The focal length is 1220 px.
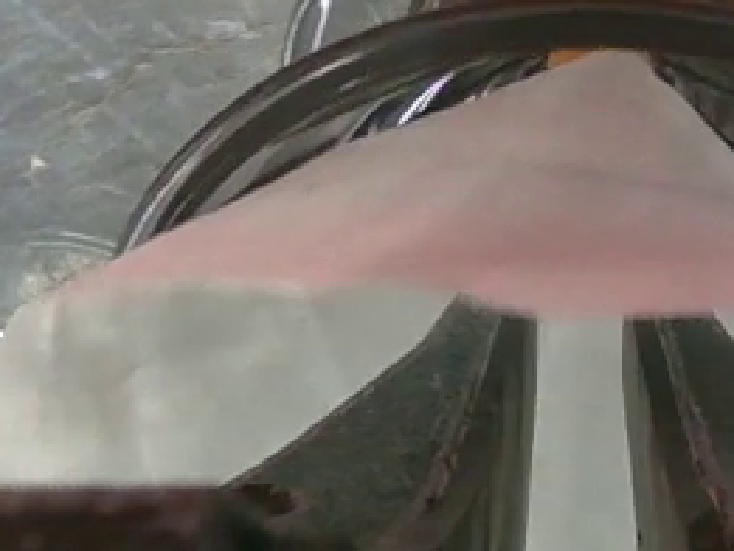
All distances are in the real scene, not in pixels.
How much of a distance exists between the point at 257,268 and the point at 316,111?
19 millimetres

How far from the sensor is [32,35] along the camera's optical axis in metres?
0.359

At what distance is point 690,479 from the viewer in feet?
0.258

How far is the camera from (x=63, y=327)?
0.109m

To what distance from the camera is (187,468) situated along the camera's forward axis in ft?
0.401

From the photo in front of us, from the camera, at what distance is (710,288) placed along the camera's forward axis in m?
0.087

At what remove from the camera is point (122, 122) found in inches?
14.70

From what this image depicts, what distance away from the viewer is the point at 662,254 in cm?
8.8

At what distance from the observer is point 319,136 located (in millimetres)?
109

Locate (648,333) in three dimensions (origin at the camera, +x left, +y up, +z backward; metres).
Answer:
(-0.026, -0.005, -0.109)

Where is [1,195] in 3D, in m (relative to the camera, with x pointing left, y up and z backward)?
(0.110, 0.026, -0.399)

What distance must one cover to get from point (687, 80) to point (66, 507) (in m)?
0.079

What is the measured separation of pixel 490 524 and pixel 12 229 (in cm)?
34.4

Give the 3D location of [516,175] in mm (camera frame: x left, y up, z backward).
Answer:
(-12, 8, -94)

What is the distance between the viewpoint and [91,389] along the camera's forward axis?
0.376ft
